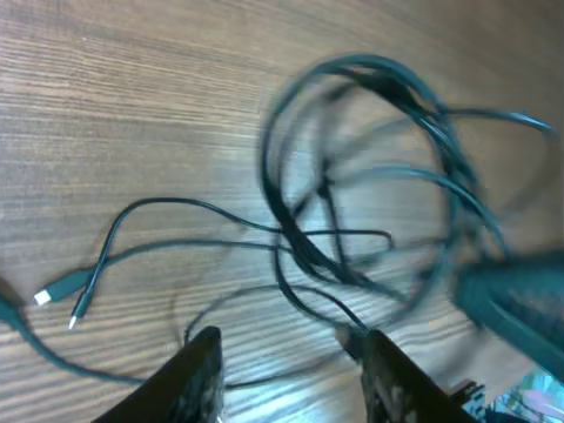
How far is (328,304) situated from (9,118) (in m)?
0.301

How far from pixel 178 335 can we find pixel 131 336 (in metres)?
0.035

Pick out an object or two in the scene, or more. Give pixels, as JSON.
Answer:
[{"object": "cables", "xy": [296, 240]}]

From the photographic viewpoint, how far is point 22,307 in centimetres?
23.7

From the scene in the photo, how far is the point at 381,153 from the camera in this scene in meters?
0.429

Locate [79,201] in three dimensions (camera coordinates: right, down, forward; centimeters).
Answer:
(-13.3, -0.7, 25.4)

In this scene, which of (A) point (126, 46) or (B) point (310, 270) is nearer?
(A) point (126, 46)

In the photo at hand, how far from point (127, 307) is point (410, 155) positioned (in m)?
0.353

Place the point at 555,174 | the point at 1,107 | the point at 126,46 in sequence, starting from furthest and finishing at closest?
the point at 555,174
the point at 126,46
the point at 1,107

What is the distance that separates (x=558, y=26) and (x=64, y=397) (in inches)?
38.45

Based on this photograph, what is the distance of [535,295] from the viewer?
0.136 metres

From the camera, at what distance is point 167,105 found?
0.286m

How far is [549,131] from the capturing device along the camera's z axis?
72.0 centimetres

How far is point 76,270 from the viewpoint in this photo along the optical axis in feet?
0.833

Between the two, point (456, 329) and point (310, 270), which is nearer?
point (310, 270)

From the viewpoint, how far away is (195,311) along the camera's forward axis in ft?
0.995

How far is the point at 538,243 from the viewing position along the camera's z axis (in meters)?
0.704

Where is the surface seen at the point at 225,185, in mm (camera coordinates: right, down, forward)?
(-47, -22, 315)
